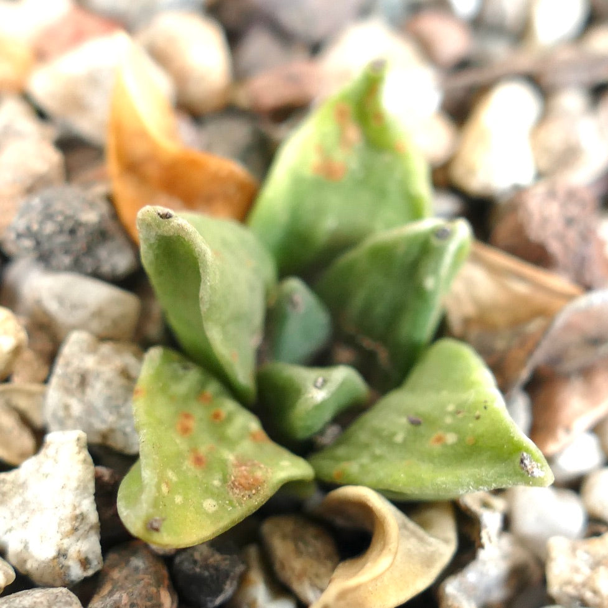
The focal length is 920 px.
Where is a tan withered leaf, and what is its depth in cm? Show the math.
Pixel: (163, 155)
Opposite edges: (112, 95), (236, 218)
Size in the image = √((236 - 112)² + (218 - 95)²) = 175 px
Actual size ≈ 1.3 cm
Depth = focal length × actual size / size in the image = 920 × 1.3 / 175 = 6.8 cm
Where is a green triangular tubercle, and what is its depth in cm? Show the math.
Pixel: (436, 435)
Opposite edges: (309, 459), (514, 424)
Size in the image = √((514 - 309)² + (459 - 424)²) = 208 px
Actual size ≈ 1.2 cm
Depth = focal length × actual size / size in the image = 920 × 1.2 / 208 = 5.3 cm
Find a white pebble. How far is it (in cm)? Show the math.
Pixel: (498, 142)
Opposite edges: (474, 195), (524, 81)
Size in the image = √((524 - 474)² + (195 - 81)²) = 124 px
Actual size ≈ 1.1 cm
Depth = focal length × actual size / size in the image = 920 × 1.1 / 124 = 8.2 cm
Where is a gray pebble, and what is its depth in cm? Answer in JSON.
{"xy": [95, 391], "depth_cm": 5.9}
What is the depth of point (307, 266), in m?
0.07
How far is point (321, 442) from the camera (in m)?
0.06
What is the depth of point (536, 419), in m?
0.07
